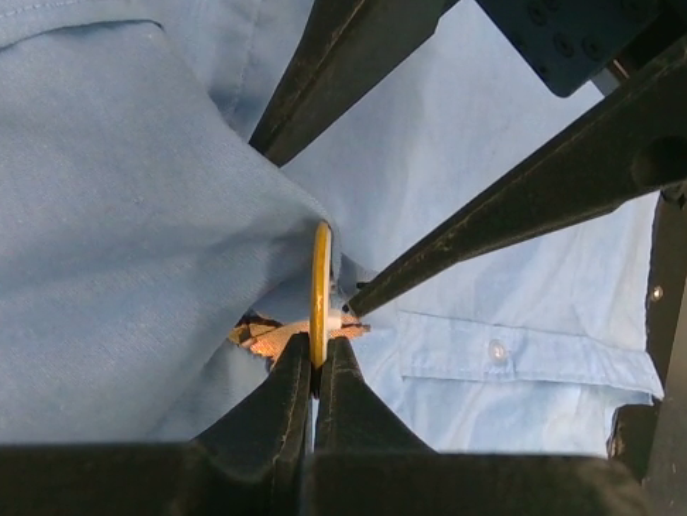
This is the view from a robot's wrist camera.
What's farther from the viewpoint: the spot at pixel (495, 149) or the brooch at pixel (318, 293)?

spot at pixel (495, 149)

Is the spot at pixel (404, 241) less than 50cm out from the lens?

yes

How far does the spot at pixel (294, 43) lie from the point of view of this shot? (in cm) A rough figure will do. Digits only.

21

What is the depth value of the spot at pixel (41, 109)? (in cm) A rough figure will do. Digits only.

12

